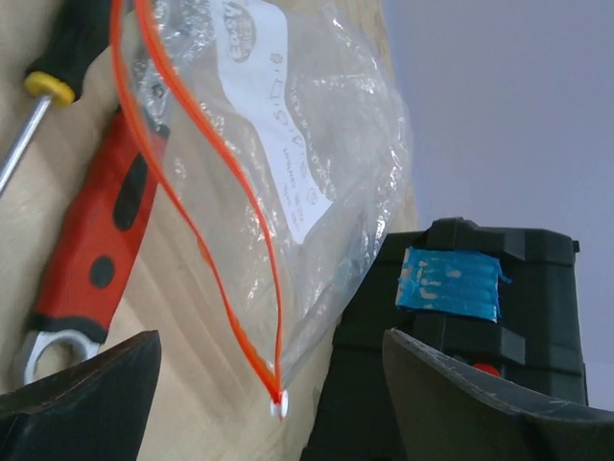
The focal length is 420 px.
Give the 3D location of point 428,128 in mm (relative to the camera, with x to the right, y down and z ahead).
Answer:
(196, -166, 693)

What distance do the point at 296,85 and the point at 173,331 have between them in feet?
0.51

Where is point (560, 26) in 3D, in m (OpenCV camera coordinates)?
(0.327, -0.264, 0.562)

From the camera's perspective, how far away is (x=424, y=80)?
655 millimetres

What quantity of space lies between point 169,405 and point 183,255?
0.270ft

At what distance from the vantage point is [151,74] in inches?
7.96

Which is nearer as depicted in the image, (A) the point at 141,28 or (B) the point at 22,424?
(B) the point at 22,424

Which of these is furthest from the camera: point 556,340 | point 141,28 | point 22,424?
point 556,340

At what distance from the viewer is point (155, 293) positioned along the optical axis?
0.706ft

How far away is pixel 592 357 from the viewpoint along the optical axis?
81.3cm

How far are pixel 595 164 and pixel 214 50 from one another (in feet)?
2.12

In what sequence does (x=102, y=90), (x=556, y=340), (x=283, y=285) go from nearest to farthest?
(x=102, y=90), (x=283, y=285), (x=556, y=340)

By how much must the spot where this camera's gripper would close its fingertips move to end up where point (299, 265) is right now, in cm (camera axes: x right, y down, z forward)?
(0.9, -1.8, 8.8)

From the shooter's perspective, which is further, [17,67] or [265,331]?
[265,331]

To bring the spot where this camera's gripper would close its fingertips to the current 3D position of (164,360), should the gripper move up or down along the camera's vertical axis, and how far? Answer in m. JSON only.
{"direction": "down", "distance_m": 0.032}

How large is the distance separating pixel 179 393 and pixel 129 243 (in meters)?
0.10

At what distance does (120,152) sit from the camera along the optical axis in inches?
7.11

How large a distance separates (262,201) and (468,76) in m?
0.55

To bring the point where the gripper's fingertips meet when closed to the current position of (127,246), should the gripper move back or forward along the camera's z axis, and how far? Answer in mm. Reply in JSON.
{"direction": "forward", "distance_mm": 37}

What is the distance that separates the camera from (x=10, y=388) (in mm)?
147

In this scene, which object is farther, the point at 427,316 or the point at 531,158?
the point at 531,158

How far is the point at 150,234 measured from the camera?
0.697ft

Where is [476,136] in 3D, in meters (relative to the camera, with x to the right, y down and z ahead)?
(0.264, -0.147, 0.674)

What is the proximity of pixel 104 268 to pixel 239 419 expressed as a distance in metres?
0.16

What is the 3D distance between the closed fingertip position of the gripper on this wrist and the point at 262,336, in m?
0.15

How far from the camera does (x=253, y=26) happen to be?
194mm

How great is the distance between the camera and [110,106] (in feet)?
0.62
